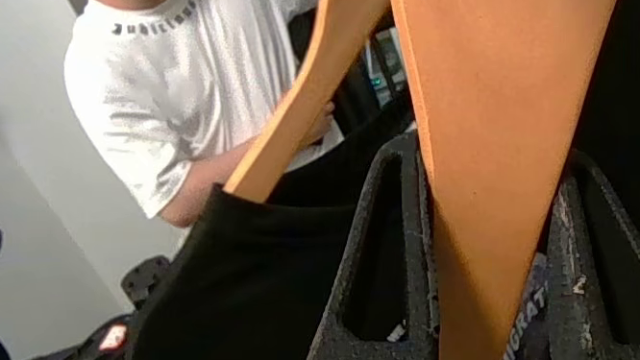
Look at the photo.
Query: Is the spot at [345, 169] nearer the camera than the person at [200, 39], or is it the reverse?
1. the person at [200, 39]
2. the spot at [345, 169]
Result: 2. the spot at [345, 169]
